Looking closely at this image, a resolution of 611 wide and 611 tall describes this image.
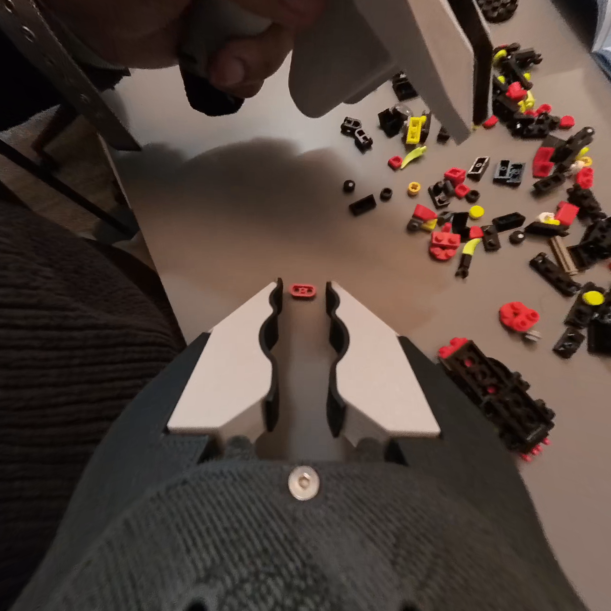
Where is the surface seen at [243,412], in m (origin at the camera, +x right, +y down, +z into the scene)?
(-0.016, 0.028, 0.067)

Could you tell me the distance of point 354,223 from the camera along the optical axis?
0.17m

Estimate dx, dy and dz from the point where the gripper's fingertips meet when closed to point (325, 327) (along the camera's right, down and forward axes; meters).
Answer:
(0.012, 0.028, 0.004)

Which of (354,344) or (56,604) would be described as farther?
(354,344)

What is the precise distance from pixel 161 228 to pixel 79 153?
1.34 meters

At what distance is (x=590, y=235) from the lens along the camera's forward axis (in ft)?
0.50

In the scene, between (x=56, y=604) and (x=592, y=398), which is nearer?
(x=56, y=604)

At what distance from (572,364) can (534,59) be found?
0.21 meters

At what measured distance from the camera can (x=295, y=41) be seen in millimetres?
103

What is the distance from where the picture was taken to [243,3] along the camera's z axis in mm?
94

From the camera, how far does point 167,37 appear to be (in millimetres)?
128

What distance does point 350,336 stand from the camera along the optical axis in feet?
0.30

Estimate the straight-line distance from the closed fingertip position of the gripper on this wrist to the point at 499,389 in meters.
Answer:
0.11

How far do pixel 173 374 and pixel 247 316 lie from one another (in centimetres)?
3.5

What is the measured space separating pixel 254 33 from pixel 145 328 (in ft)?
0.49

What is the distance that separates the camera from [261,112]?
0.20 metres

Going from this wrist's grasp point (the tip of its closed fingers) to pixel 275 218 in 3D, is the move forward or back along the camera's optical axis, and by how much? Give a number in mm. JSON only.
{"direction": "forward", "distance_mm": 23}

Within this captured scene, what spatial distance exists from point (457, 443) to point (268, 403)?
0.05 meters

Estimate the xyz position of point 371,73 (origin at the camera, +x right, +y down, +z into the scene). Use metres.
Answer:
(0.025, -0.087, 0.097)

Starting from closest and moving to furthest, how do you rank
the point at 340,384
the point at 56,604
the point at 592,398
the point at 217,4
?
1. the point at 56,604
2. the point at 340,384
3. the point at 217,4
4. the point at 592,398

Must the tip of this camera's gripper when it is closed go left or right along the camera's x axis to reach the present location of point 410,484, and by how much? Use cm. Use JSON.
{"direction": "right", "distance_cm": 2.0}

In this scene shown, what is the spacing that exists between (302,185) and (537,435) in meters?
0.19

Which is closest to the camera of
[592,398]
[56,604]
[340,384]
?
[56,604]

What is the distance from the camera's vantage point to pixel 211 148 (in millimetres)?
193

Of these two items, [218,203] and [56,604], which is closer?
[56,604]

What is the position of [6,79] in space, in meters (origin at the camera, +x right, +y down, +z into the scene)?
(-0.173, -0.131, 0.148)

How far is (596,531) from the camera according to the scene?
12.3cm
